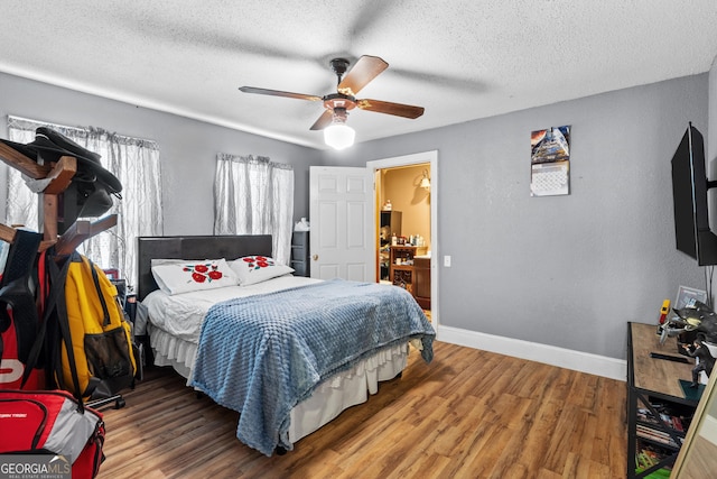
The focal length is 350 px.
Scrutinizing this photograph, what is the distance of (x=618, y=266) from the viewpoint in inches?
122

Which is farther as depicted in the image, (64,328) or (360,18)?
(360,18)

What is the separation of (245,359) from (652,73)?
11.9ft

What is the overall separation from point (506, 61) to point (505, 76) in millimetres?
280

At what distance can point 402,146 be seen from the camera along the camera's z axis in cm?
451

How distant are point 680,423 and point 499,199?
7.85 feet

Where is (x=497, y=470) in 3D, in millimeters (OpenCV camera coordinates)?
(765, 1265, 1943)

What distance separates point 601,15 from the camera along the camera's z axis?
201 centimetres

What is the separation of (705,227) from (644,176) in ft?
4.12

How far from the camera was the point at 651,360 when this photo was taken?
208cm

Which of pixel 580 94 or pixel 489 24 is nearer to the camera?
pixel 489 24

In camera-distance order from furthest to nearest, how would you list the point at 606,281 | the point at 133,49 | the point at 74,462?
the point at 606,281, the point at 133,49, the point at 74,462

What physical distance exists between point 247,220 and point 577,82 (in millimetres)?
3605

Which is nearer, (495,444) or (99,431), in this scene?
(99,431)

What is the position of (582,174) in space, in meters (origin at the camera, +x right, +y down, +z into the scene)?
(2.06, -0.60, 3.27)

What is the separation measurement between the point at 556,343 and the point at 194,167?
13.6ft

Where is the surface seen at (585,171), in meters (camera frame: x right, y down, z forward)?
(2.08, -0.63, 3.25)

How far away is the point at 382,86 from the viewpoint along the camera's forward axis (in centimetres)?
299

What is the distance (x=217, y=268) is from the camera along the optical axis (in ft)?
11.7

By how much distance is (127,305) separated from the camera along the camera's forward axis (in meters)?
2.98

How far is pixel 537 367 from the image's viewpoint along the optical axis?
11.1 feet

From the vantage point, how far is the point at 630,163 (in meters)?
3.04

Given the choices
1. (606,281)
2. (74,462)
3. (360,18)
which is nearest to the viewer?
(74,462)
